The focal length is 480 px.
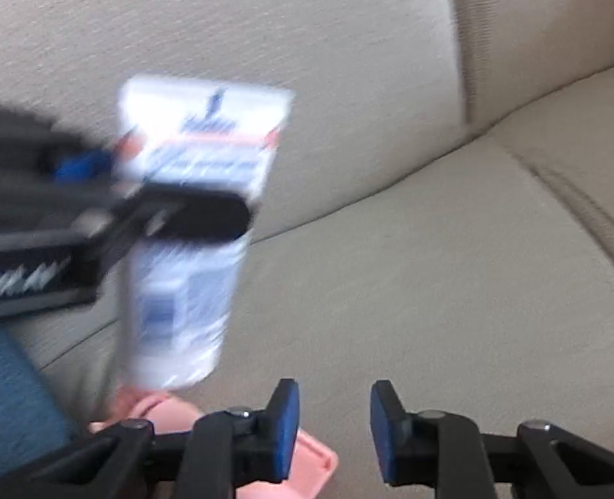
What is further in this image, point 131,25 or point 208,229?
point 131,25

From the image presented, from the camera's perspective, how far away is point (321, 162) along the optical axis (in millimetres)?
276

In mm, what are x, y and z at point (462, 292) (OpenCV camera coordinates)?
(76, 20, 229)

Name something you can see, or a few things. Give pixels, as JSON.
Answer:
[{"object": "white tube", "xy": [187, 298]}]

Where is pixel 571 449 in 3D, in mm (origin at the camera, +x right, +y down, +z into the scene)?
(49, 37, 75)

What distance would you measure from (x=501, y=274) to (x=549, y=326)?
0.120 feet

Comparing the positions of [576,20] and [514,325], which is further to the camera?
[576,20]

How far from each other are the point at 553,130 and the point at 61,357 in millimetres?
327

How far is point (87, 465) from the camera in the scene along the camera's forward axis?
7.2 centimetres

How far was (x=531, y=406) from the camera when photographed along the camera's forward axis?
0.623ft

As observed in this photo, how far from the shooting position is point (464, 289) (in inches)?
9.03

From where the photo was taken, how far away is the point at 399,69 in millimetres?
252

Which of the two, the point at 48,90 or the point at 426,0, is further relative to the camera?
the point at 426,0

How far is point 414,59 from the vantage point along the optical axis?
0.826 feet

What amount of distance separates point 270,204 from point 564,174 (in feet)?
0.56

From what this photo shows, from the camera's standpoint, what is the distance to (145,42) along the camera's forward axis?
195 mm

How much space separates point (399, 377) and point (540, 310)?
0.248 ft

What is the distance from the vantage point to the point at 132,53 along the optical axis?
0.20 meters
